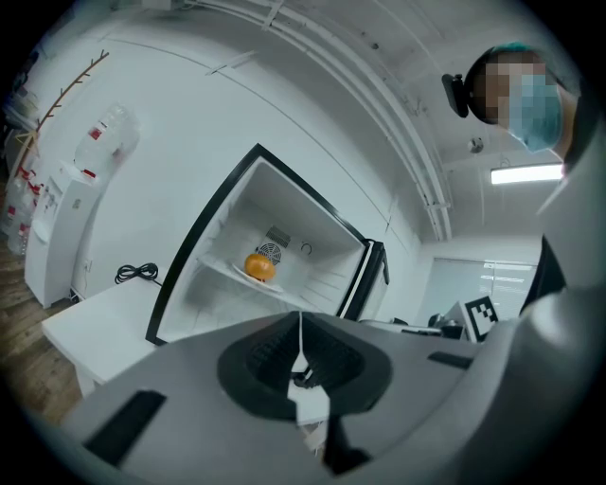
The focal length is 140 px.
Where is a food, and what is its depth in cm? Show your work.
Pixel: (258, 266)
Edge pixels: (246, 260), (274, 274)
Span in the image = √((274 − 246)² + (274 − 260)²) = 31 px
Actual span ≈ 8.0 cm
Distance from the camera = focal length × actual span / span in the image = 140 × 8.0 / 31 = 36.1 cm
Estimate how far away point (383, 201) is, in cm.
157.3
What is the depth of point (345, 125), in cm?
128.0
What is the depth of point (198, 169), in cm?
50.6
